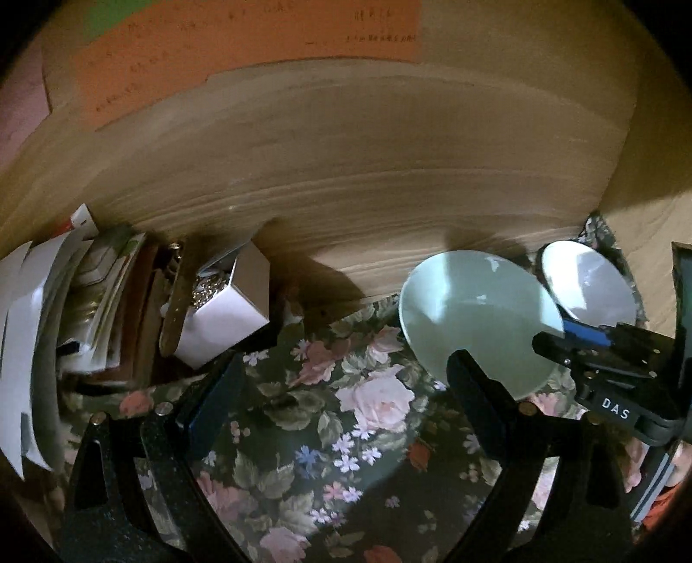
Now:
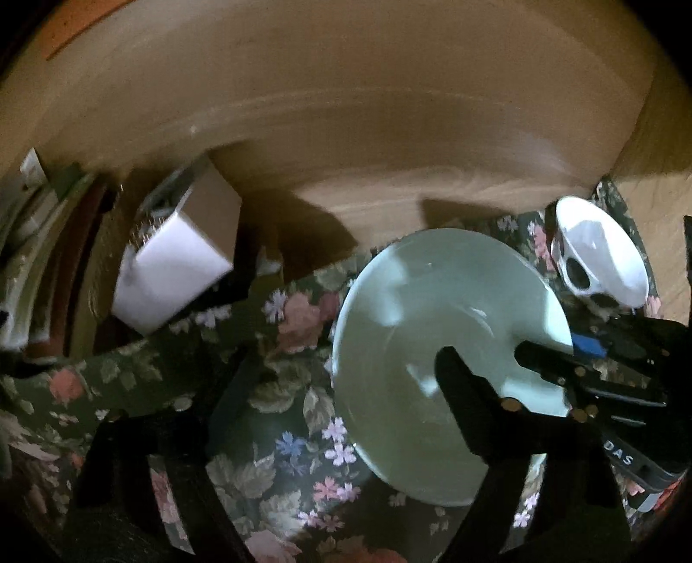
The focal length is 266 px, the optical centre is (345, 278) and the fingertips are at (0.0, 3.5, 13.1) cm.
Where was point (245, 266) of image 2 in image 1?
[276, 319]
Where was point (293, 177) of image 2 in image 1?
[310, 245]
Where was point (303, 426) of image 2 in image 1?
[317, 441]
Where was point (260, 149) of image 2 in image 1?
[286, 224]
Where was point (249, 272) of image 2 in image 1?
[278, 324]
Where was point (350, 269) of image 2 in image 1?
[357, 320]
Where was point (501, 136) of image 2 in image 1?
[491, 193]
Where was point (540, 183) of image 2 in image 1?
[530, 229]
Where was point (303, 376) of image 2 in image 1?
[318, 402]
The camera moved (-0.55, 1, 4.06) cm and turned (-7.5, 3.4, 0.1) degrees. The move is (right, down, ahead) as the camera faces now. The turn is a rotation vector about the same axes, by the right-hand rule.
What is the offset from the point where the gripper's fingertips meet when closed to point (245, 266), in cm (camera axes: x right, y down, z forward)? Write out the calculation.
Same point in image 1: (276, 319)
Lens distortion: too large to triangulate
Depth ≈ 12.3 cm
Right of the camera ≈ -4.9 cm
Down from the camera ≈ -0.6 cm
Offset = (right, down, depth) − fingertips = (-4.9, -0.6, 12.3) − (0.0, 3.5, 13.1) = (-4.9, -4.1, -0.8) cm
Is that point where the fingertips would close? no
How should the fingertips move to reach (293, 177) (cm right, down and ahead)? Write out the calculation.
Same point in image 1: (310, 245)
Lens distortion: too large to triangulate
Depth ≈ 14.4 cm
Right of the camera ≈ -3.1 cm
Down from the camera ≈ -5.8 cm
Offset = (right, down, depth) − fingertips = (-3.1, -5.8, 14.4) − (0.0, 3.5, 13.1) = (-3.1, -9.3, 1.3) cm
Is that point where the fingertips would close? no
